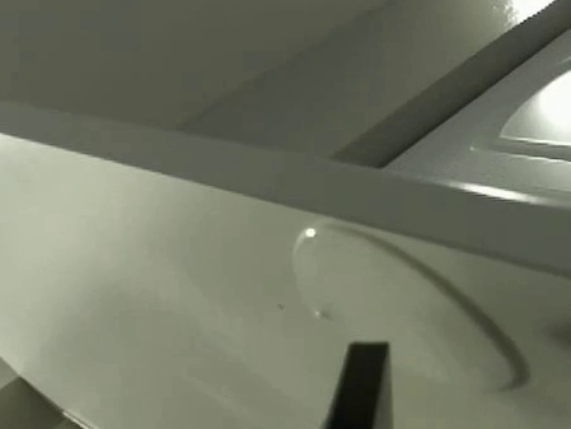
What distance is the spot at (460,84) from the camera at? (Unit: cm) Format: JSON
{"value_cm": 110.6}
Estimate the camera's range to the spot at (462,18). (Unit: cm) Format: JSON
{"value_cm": 122.5}
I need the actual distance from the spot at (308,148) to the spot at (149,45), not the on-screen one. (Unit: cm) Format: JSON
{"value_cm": 29.6}
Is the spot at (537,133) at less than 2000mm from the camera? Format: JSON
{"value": true}
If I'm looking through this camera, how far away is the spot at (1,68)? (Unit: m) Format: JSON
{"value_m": 1.159}
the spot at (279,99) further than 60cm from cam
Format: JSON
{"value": true}
